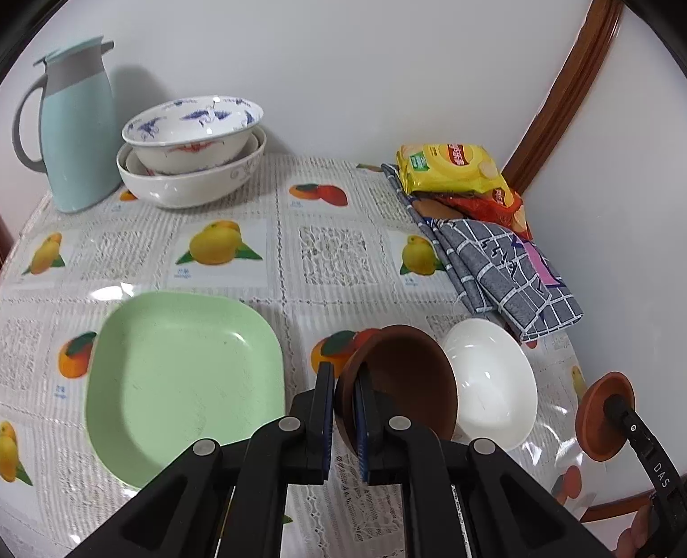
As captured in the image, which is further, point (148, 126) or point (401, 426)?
point (148, 126)

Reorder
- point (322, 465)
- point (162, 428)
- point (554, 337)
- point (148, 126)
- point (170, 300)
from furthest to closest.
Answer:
point (554, 337) > point (148, 126) > point (170, 300) > point (162, 428) > point (322, 465)

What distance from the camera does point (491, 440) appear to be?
0.202 feet

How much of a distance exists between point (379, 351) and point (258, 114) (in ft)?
1.043

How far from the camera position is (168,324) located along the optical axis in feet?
0.597

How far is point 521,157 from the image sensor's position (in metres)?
0.522

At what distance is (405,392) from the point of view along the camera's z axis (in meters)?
0.131

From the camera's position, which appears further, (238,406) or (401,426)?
(238,406)

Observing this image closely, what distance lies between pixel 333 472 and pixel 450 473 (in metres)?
0.148

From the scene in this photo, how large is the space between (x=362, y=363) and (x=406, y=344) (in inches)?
1.13

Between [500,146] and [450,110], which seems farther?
[500,146]

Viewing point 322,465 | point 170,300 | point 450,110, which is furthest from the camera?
point 450,110

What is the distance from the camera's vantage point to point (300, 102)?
37.5cm

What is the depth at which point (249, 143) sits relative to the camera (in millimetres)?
306

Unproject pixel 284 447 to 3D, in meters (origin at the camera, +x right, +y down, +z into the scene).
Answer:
(-0.017, 0.047, 0.065)

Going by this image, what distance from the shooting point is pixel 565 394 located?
0.902ft

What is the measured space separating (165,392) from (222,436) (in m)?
0.053

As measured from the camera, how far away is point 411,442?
64mm

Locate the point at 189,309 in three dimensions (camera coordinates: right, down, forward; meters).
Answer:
(-0.117, 0.021, 0.186)

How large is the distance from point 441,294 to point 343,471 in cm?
23.1

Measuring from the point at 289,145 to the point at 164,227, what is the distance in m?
0.266

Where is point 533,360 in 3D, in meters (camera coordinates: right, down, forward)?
(0.262, 0.107, 0.300)

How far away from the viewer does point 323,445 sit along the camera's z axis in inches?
2.65
